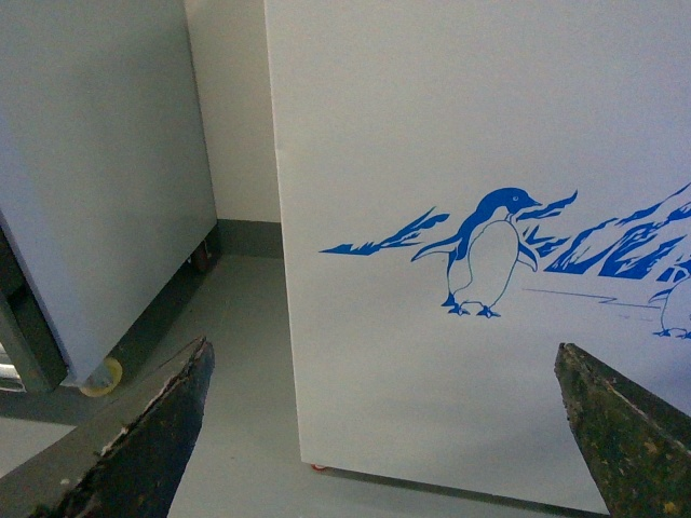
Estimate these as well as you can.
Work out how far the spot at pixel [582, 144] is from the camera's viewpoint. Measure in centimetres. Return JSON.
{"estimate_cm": 31.6}
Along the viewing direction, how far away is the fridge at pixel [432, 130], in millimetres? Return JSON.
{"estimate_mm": 330}
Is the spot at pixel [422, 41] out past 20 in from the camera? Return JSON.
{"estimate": false}
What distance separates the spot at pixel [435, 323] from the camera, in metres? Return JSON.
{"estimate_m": 0.415}
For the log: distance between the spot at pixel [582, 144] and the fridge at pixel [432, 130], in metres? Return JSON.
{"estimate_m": 0.110}
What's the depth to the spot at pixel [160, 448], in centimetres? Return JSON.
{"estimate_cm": 7.7}
